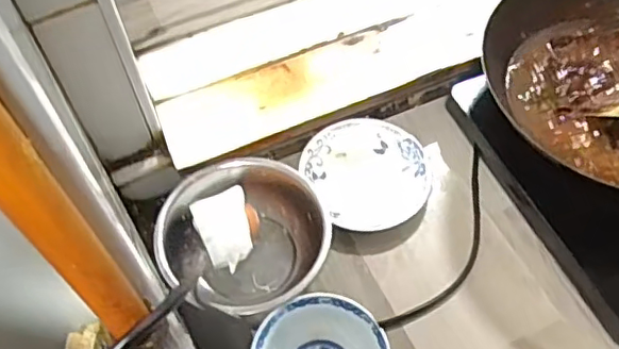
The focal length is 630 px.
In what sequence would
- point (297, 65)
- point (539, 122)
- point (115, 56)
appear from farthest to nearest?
point (297, 65)
point (539, 122)
point (115, 56)

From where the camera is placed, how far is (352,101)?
29.14 inches

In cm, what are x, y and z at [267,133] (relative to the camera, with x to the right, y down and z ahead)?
(-4.7, -4.6, 70.7)

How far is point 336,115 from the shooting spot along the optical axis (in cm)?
74.3

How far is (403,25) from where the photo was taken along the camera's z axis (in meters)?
0.78

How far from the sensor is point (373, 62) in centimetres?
75.7

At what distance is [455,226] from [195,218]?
0.29 m

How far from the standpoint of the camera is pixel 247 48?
78.2cm

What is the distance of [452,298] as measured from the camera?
2.182 feet

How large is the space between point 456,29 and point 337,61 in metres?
0.15

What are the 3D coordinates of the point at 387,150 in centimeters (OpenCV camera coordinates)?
(9.5, -2.9, 75.8)

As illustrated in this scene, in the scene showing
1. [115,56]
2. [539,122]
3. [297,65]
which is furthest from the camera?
[297,65]

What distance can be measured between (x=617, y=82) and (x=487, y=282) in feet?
0.90

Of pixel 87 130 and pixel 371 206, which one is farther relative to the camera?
pixel 371 206

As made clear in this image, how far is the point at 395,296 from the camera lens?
66.9cm

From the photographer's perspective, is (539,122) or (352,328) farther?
(539,122)

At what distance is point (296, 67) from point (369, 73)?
0.09m

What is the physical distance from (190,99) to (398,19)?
27.9 cm

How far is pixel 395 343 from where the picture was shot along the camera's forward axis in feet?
2.09

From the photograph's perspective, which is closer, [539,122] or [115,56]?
[115,56]

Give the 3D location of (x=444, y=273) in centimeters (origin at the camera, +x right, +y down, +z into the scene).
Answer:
(14.7, 10.9, 68.4)

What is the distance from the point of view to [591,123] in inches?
26.72

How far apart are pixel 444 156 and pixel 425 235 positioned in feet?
0.35
